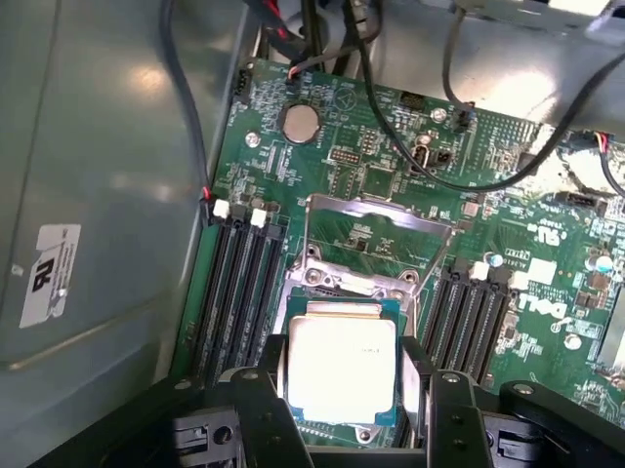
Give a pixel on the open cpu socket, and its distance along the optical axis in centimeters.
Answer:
(344, 283), 20.7 centimeters

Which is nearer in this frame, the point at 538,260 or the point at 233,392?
the point at 233,392

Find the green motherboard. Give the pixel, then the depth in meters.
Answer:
(547, 293), 0.206 meters

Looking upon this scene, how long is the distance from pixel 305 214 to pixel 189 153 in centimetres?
6.9

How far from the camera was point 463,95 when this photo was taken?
0.707 feet

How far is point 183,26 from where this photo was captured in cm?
14.7

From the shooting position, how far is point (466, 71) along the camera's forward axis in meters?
0.216

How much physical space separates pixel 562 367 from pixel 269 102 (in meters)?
0.218

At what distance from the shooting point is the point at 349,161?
211 millimetres

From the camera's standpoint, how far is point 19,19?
3.30 inches

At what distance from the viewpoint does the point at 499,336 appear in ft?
0.689

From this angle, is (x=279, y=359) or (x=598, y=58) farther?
(x=598, y=58)

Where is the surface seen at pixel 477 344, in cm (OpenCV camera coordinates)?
(9.0, 5.8, 20.8)

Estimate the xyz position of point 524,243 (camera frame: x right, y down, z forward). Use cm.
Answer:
(11.4, 0.3, 20.5)

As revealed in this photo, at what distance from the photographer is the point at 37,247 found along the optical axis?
0.105 meters

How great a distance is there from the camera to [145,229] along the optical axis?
0.532 ft

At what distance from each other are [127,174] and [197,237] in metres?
0.084

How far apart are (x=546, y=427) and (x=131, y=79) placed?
155 mm

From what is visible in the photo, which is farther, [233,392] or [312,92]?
[312,92]
